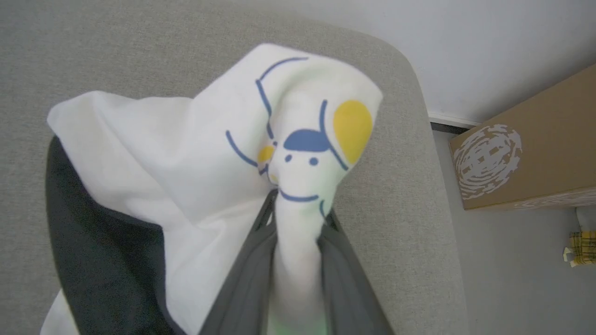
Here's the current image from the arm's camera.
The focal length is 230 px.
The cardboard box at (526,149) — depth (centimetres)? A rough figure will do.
55
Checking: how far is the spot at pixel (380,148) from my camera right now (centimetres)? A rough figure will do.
25
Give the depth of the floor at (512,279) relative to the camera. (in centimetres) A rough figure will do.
67
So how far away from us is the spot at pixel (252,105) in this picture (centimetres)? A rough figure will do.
8
